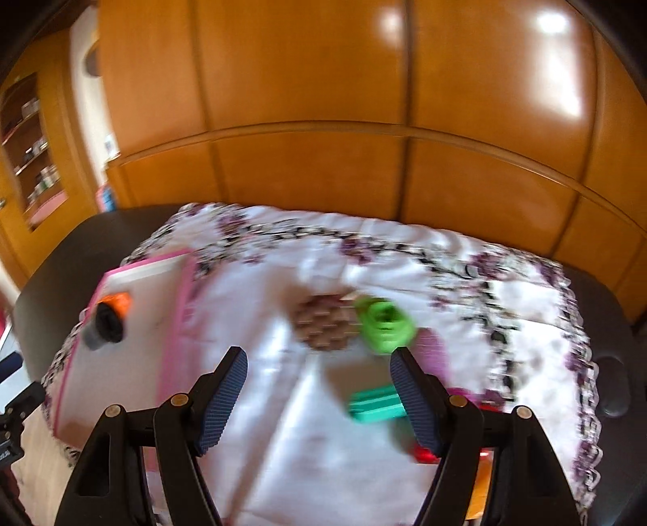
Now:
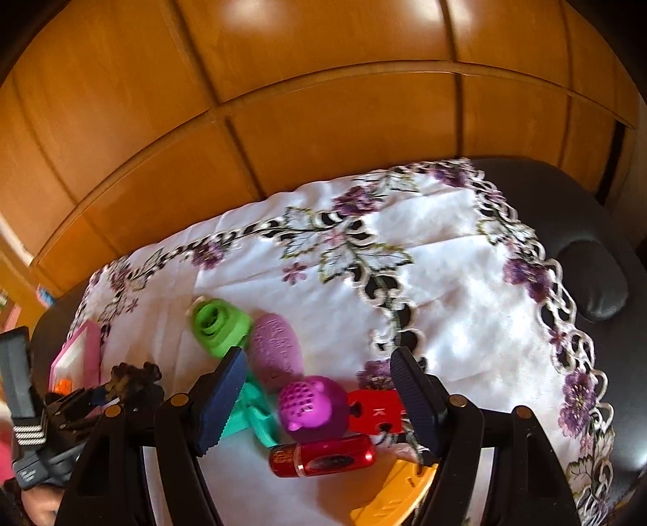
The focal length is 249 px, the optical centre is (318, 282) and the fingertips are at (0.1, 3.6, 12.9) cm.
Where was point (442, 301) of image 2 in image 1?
[530, 364]
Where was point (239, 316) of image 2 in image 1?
[409, 322]
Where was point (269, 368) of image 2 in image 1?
[432, 373]
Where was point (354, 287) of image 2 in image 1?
[481, 332]
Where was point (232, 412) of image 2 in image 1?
[402, 399]
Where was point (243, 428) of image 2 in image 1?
[390, 417]
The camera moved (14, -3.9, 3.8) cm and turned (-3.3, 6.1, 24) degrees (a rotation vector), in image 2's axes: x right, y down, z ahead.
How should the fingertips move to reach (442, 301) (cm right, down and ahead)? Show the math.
Same point in image 1: (530, 364)
Lens distortion: too large to triangulate
Depth ~ 19.8 cm
Right of the camera ~ 10.9 cm
Down from the camera ~ 1.6 cm
From the fingertips = (right, down, depth) - fingertips = (10.9, 1.6, 19.8) - (0.1, 3.6, 12.9) = (10.8, -2.0, 6.9) cm
Between the fingers? no
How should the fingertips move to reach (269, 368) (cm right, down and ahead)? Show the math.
Same point in image 1: (432, 373)
Lens distortion: too large to triangulate
Depth ~ 17.8 cm
Right of the camera ~ -3.7 cm
Down from the camera ~ 6.5 cm
From the fingertips = (right, down, depth) - fingertips = (-3.7, 6.5, 17.8) - (0.1, 3.6, 12.9) = (-3.8, 2.9, 4.9) cm
Between the fingers? no
